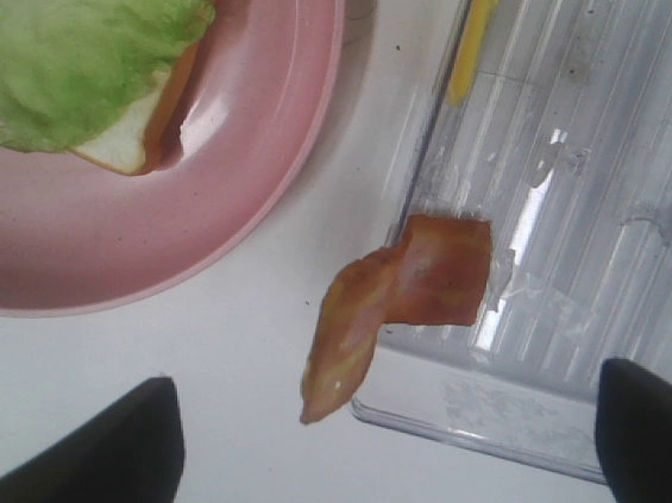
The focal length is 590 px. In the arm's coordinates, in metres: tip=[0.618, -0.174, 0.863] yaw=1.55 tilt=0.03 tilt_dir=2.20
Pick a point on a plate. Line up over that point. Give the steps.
Plate: pixel (93, 238)
Where the gripper would land: (373, 323)
Offset right in the image ≈ -0.100 m
Offset up in the image ≈ 0.001 m
Image right, in the arm's axes = (cos(yaw), sin(yaw)) = (cos(1.55), sin(1.55)) = (0.021, 1.000)
Image up, in the arm's axes = (-sin(yaw), cos(yaw)) = (-1.000, 0.021)
Move = offset right × image right + offset up × image up = -0.100 × (0.021, 1.000) + 0.001 × (-1.000, 0.021) = (-0.003, -0.100) m
New position = tip + move = (0.618, -0.174) + (-0.003, -0.100) = (0.615, -0.274) m
Length of the move = √((-0.003)² + (-0.100)²) = 0.100 m
Lined up before moving (within 0.02 m)? 0.100 ≥ 0.02, so no
